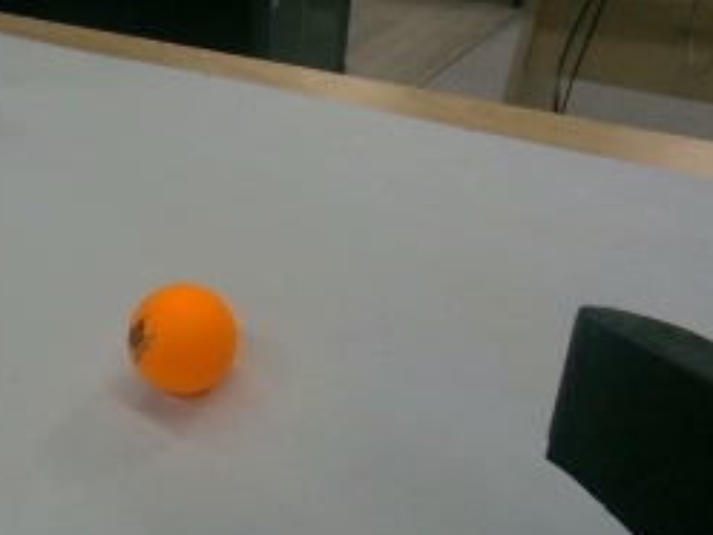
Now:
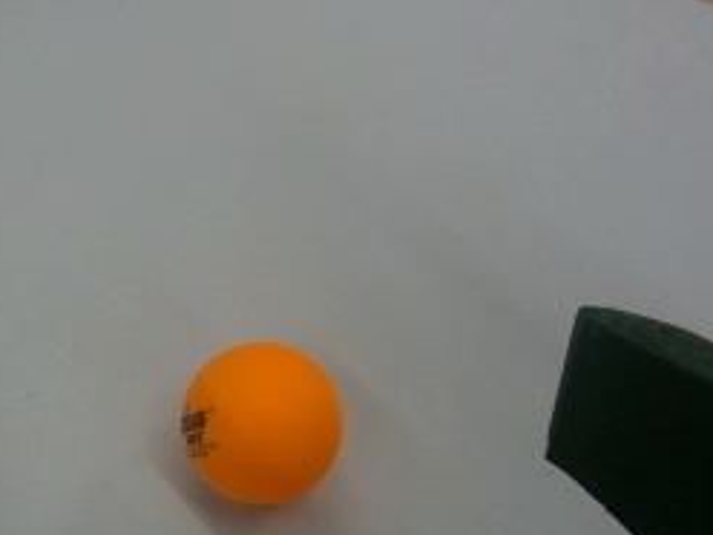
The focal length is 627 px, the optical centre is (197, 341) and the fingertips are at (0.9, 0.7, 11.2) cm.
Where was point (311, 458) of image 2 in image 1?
[217, 346]
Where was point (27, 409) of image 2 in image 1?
[12, 385]
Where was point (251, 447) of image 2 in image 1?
[176, 332]
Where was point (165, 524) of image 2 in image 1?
[124, 431]
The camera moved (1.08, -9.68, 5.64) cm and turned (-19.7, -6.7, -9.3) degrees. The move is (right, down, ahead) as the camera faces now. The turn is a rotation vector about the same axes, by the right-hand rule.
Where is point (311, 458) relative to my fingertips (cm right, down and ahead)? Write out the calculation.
Match in image 1: (217, 346)
Lens distortion: small
Without the rotation = (217, 346) rotated by (19.7, 6.7, 9.3) degrees = (312, 131)
Disparity in y = 131 - 458 = -327 px
Pixels from centre = 131 - 341 = -210 px
Depth = (focal length * move down - pixels from centre * move ahead) / disparity = (627 * (-9.68) - (-210) * 5.64) / (-327) = (-6069.36 - (-1184.4)) / (-327) = -4884.96 / (-327) = 14.9 cm
Right of the camera = (x - centre x) * depth / focal length = (311 - 197) * 14.9 / 627 = 2.7 cm
Down from the camera = (y - centre y) * depth / focal length = (458 - 341) * 14.9 / 627 = 2.8 cm
Offset = (right, down, depth) - fingertips = (2.7, 2.8, 14.9) - (0.9, 0.7, 11.2) = (1.8, 2.1, 3.7) cm
Is that point where the fingertips would close? no
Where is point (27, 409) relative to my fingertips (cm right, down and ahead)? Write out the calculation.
Match in image 1: (12, 385)
Lens distortion: small
Without the rotation = (12, 385) rotated by (19.7, 6.7, 9.3) degrees = (97, 142)
Disparity in y = 142 - 409 = -267 px
Pixels from centre = 142 - 341 = -199 px
Depth = (focal length * move down - pixels from centre * move ahead) / disparity = (627 * (-9.68) - (-199) * 5.64) / (-267) = (-6069.36 - (-1122.36)) / (-267) = -4947 / (-267) = 18.5 cm
Right of the camera = (x - centre x) * depth / focal length = (27 - 197) * 18.5 / 627 = -5.0 cm
Down from the camera = (y - centre y) * depth / focal length = (409 - 341) * 18.5 / 627 = 2.0 cm
Offset = (right, down, depth) - fingertips = (-5.0, 2.0, 18.5) - (0.9, 0.7, 11.2) = (-5.9, 1.3, 7.3) cm
Is that point where the fingertips would close? no
